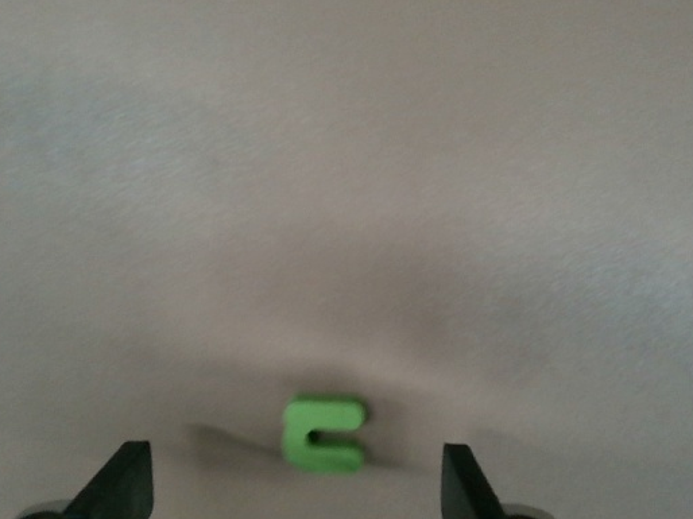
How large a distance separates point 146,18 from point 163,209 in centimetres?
5.7

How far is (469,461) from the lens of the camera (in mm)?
137

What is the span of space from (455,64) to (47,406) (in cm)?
16.7

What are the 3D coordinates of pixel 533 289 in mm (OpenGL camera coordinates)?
(58, -9, -163)

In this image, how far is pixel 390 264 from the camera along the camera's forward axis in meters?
0.16

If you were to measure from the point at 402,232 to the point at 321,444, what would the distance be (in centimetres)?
7.1

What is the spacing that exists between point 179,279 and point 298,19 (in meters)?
0.09

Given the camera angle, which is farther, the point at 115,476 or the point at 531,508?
the point at 531,508

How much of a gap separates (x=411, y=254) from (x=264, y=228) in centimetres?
4.6

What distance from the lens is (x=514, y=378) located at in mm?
165

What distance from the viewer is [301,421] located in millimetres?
159

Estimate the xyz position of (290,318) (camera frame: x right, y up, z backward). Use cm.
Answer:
(-1.8, -1.9, -16.3)

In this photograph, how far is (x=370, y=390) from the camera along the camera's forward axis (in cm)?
16.5

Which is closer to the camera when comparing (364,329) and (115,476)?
(115,476)

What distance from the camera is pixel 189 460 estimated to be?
16.7 centimetres

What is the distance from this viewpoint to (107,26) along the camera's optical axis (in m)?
0.15

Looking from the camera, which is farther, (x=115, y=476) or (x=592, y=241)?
(x=592, y=241)

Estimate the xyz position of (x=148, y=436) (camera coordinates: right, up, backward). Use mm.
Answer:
(-64, -58, -166)

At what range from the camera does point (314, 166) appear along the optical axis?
15.9 cm

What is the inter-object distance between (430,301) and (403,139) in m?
0.05

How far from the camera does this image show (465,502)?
0.12m
